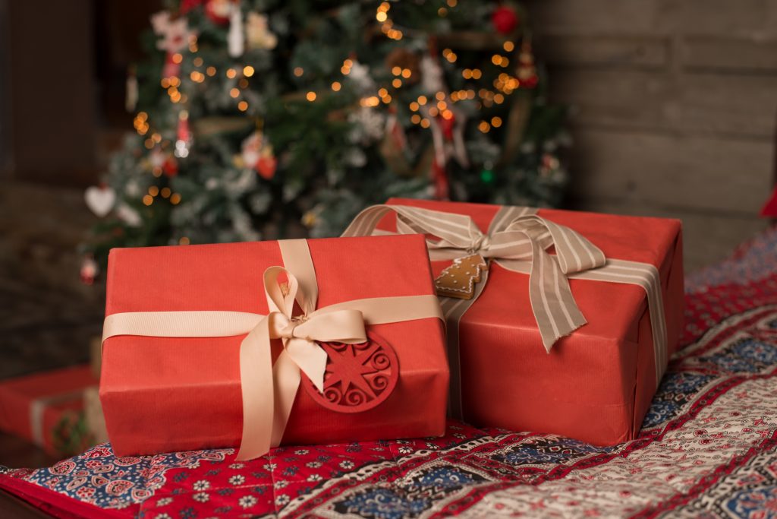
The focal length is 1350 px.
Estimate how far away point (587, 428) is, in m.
1.253
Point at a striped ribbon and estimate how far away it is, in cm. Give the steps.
Location: (529, 258)
Edges: (354, 221), (662, 310)
Size in the image = √((662 - 354)² + (310 - 221)²) = 321 px
Real size ≈ 31.1 cm
Depth = focal length × real size / size in the image = 1350 × 31.1 / 321 = 130.8 cm
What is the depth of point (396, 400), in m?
1.177
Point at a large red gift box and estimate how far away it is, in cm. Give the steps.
Location: (209, 366)
Edges: (102, 355), (443, 331)
Size in the image = √((443 - 102)² + (355 - 331)²) = 342 px
Real size ≈ 29.9 cm
Depth = focal length × real size / size in the image = 1350 × 29.9 / 342 = 118.0 cm
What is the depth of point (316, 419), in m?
1.179
